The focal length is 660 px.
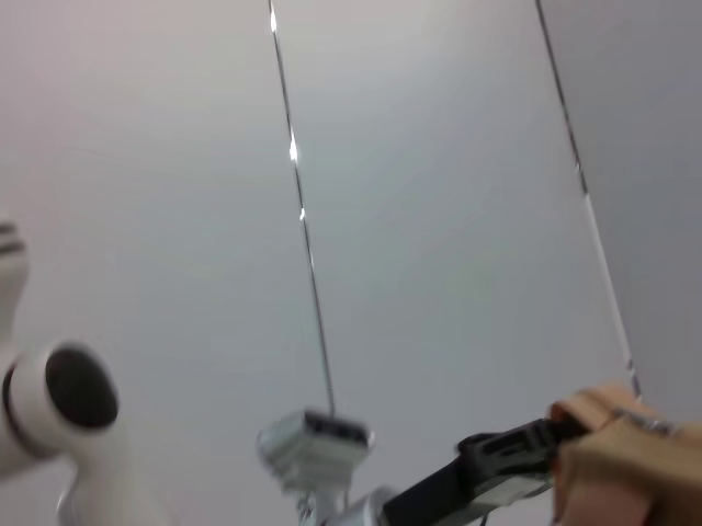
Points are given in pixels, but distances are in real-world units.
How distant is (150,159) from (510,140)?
1.671 ft

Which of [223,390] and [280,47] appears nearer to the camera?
[223,390]

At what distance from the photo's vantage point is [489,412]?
88.4 centimetres

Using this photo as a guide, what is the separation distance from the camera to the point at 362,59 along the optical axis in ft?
3.171

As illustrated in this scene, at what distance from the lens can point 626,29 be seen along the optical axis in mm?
854

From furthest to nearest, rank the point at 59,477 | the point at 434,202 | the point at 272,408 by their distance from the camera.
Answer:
the point at 434,202
the point at 272,408
the point at 59,477

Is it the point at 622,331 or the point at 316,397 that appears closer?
the point at 316,397

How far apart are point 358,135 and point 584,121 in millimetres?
330

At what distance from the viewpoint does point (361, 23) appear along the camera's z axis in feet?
3.209

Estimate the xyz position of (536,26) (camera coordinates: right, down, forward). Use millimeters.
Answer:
(275, -368, 1034)

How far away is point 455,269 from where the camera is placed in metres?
0.924

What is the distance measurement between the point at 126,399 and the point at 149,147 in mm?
321

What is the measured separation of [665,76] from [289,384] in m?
0.589

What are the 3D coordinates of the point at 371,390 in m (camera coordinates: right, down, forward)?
(0.016, 0.163, 0.858)

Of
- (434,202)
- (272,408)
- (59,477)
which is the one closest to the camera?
(59,477)

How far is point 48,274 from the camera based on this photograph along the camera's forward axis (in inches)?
31.43

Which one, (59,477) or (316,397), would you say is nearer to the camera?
(59,477)

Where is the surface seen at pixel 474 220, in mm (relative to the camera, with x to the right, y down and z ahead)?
(165, -62, 946)

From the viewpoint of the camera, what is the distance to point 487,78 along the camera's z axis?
100.0cm

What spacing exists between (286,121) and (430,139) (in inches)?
8.20

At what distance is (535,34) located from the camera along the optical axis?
1.031m

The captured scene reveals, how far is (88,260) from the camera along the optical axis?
2.669 ft
